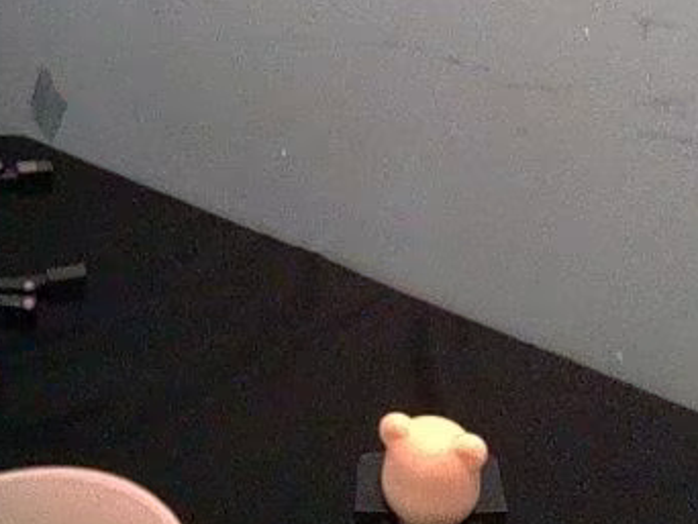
The camera sees the point at (405, 268) at a depth of fifty-nine centimetres.
Seen from the camera, the point at (188, 317) lies at a depth of fifty-six centimetres.
The estimated depth of the point at (668, 296) from the camera is forty-seven centimetres.
The point at (623, 376) has a depth from the camera of fifty-one centimetres.
From the look of it, the point at (186, 160) is seventy-one centimetres from the camera.
Of the point at (596, 449) and the point at (127, 251), the shallower in depth is the point at (596, 449).
From the point at (127, 251) to the point at (405, 268) it is twenty-two centimetres.
